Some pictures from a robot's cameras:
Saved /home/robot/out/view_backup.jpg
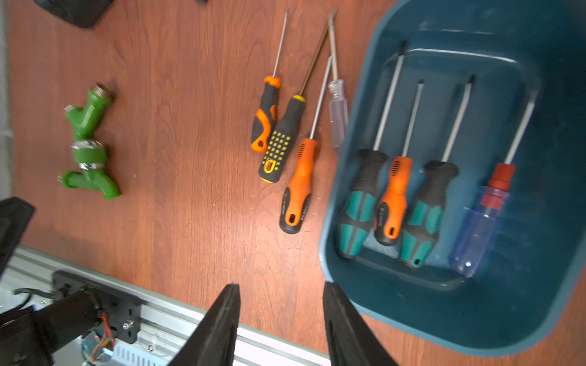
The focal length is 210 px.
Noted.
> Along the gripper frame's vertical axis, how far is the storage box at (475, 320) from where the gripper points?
Nudge it 9 cm down.
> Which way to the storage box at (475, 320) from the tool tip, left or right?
It's right for the storage box at (475, 320).
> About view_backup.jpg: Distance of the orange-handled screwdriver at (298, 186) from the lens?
It's about 23 cm away.
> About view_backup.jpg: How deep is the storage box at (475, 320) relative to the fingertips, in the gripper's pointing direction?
I'd say 4 cm.
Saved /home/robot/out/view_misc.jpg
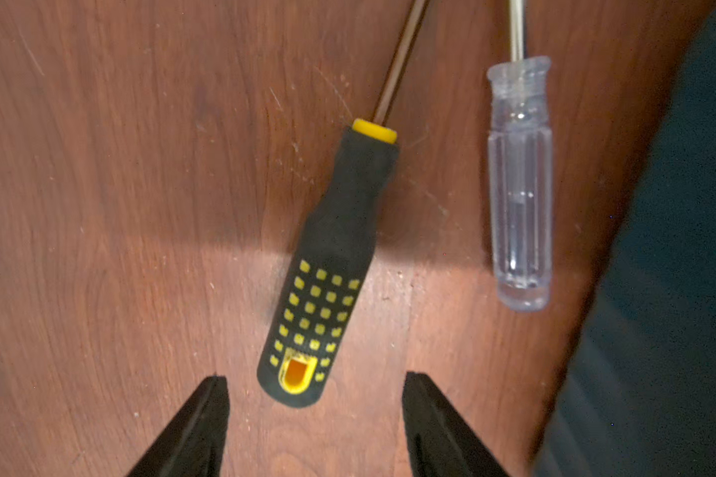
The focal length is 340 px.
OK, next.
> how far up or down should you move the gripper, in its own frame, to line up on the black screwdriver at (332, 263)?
3 cm up.
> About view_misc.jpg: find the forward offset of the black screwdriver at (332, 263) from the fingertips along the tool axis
Close to 2 cm.
